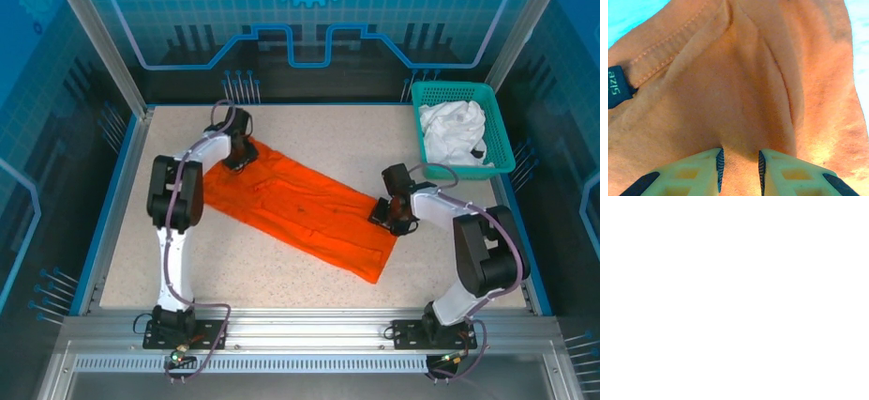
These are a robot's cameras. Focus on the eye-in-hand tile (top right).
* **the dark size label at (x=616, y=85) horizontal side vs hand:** left
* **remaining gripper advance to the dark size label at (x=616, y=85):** 0.4 in
